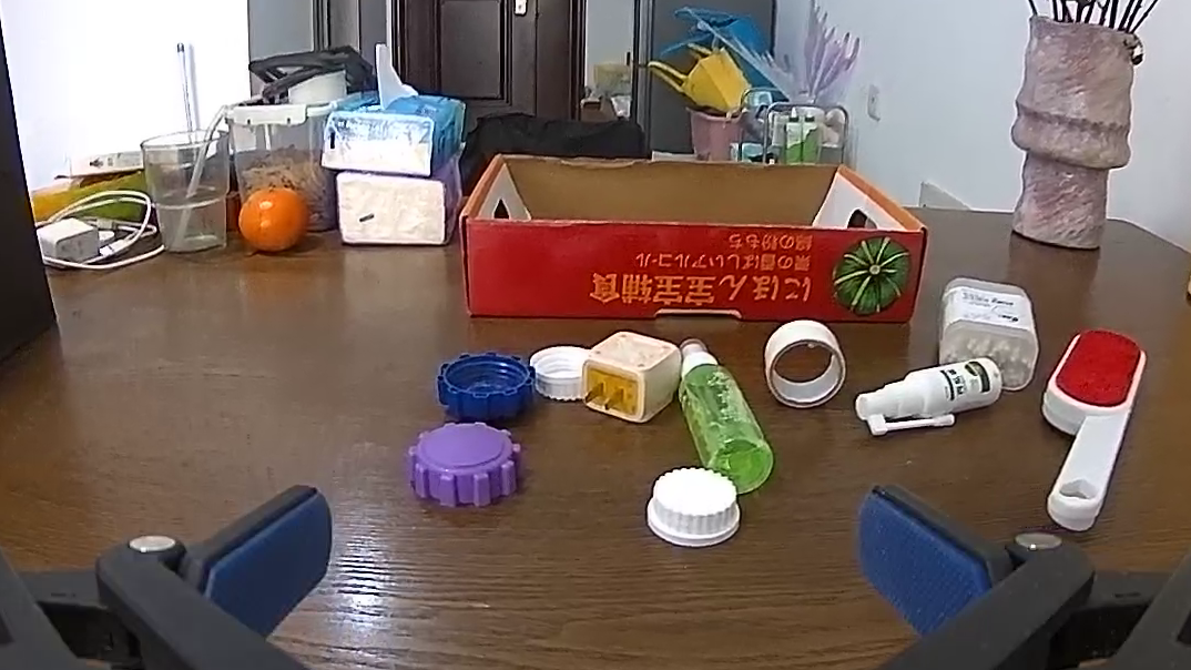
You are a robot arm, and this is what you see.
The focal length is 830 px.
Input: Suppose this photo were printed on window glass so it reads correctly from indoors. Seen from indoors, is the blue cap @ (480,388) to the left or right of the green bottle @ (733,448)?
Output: left
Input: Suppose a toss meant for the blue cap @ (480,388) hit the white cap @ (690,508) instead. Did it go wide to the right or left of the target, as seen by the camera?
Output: right
